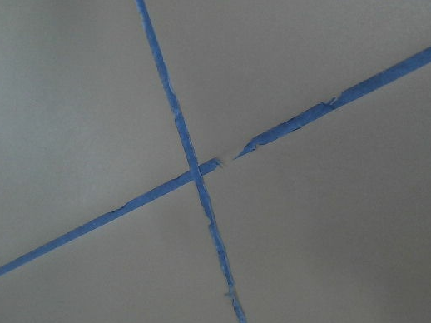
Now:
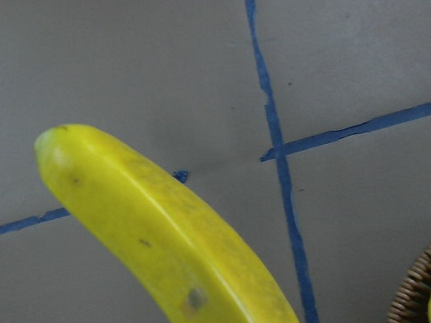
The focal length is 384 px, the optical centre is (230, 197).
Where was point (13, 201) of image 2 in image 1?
[274, 95]
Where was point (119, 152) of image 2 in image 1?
out of view
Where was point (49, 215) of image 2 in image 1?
[347, 94]
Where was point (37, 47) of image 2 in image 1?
out of view
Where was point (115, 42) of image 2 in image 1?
out of view
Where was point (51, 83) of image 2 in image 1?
out of view
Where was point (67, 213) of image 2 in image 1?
[382, 82]
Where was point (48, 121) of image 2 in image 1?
out of view
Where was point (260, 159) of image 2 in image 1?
out of view
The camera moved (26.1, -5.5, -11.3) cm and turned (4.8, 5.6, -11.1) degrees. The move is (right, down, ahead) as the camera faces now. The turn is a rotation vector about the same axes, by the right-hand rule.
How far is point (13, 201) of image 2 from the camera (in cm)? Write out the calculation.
Match in image 1: (274, 95)
Lens distortion: small
Without the rotation = (274, 95) rotated by (-4.8, -5.6, 11.1) degrees = (251, 136)
Shift in x = 251 - 13 = 238 px
Pixels from centre = 251 - 230 = 21 px
Depth = (focal length · move right - pixels from centre · move ahead) / shift = (384 · 26.1 - 21 · (-11.3)) / 238 = (10022.4 - (-237.3)) / 238 = 10259.7 / 238 = 43.1 cm
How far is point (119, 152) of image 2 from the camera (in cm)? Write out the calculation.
Match in image 1: out of view, so can't triangulate
Estimated depth ≈ 14.3 cm
